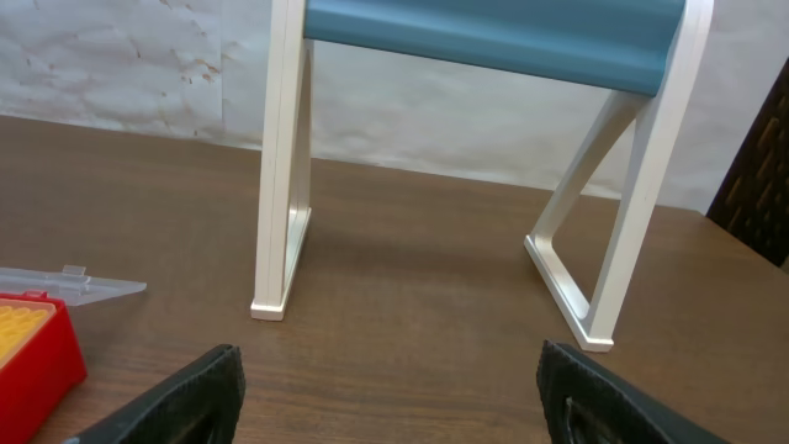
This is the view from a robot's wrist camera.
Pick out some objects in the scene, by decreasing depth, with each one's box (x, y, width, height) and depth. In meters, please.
brown woven basket: [708, 60, 81, 206], 0.702 m
red plastic box: [0, 294, 86, 150], 0.219 m

